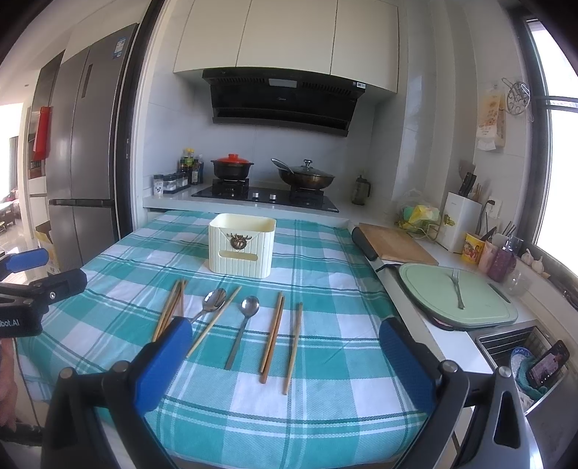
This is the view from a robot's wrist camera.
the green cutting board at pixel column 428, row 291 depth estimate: 443 millimetres
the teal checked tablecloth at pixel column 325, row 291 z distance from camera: 541 millimetres
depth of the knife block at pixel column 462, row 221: 752 millimetres
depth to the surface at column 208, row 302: 425 millimetres
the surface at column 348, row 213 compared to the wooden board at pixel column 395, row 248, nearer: the wooden board at pixel column 395, row 248
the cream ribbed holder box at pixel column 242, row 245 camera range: 525 millimetres
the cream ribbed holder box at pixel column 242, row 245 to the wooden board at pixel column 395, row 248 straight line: 471 millimetres
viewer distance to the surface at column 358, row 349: 362 millimetres
